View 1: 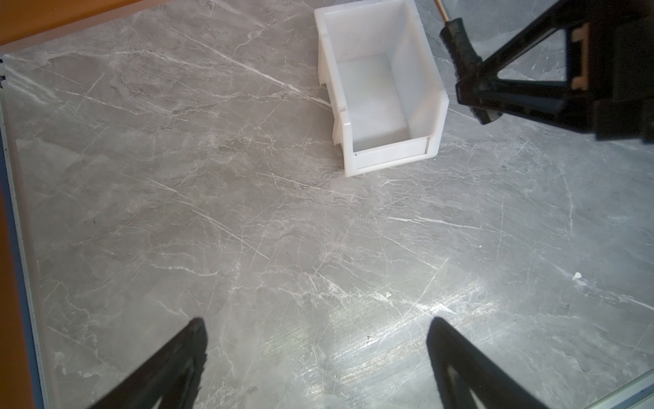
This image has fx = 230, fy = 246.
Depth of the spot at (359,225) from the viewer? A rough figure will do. About 30 cm.
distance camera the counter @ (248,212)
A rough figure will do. About 30 cm.
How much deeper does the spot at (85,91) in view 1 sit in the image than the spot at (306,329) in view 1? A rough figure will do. About 5 cm.
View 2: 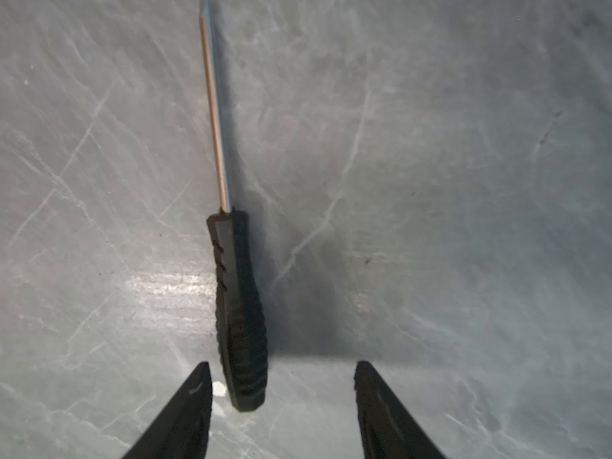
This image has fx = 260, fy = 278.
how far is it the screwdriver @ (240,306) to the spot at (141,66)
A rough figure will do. About 9 cm.
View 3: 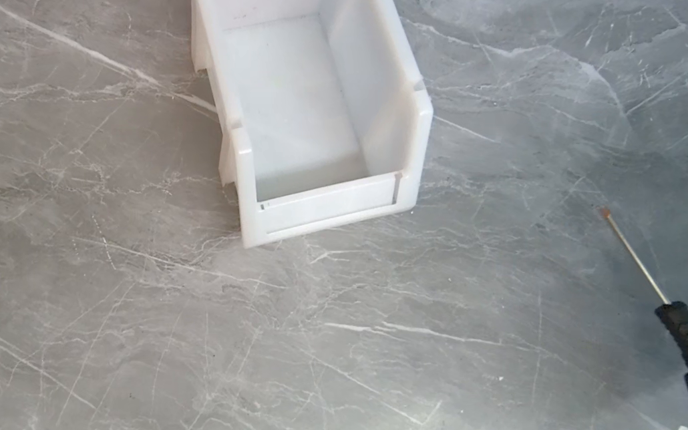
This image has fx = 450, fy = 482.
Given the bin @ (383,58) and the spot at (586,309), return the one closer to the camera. The bin @ (383,58).
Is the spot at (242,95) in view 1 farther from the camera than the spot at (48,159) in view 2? Yes.
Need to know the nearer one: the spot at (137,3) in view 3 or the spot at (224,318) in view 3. The spot at (224,318) in view 3.
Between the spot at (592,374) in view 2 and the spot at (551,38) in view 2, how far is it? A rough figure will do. About 14 cm.
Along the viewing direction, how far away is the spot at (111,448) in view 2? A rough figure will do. About 12 cm.
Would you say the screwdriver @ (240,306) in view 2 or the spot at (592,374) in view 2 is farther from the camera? The spot at (592,374) in view 2.
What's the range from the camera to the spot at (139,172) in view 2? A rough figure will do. About 10 cm.
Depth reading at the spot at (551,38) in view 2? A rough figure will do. About 10 cm.
